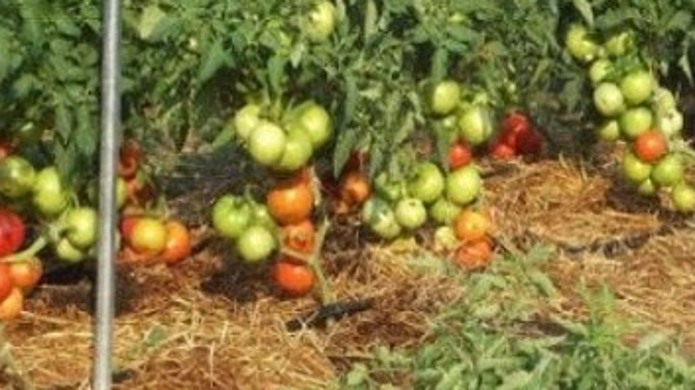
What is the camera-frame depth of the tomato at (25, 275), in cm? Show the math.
Edges: (26, 258), (26, 295)
Real span across the view: about 7.2 cm
Span in the image = 295 - 258 = 37 px
Focal length: about 2980 px
Depth = focal length * real span / span in the image = 2980 * 7.2 / 37 = 579.9 cm
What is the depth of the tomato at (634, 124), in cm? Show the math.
Edges: (618, 122), (654, 122)
Real span across the view: about 8.9 cm
Span in the image = 654 - 618 = 36 px
Depth = focal length * real span / span in the image = 2980 * 8.9 / 36 = 736.7 cm
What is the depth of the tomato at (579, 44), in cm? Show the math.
Edges: (569, 25), (594, 60)
Real span across the view: about 10.5 cm
Span in the image = sqrt((594 - 569)^2 + (60 - 25)^2) = 43 px
Depth = focal length * real span / span in the image = 2980 * 10.5 / 43 = 727.7 cm
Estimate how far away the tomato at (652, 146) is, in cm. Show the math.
Edges: (632, 146), (669, 146)
Real span across the view: about 9.2 cm
Span in the image = 669 - 632 = 37 px
Depth = focal length * real span / span in the image = 2980 * 9.2 / 37 = 741.0 cm
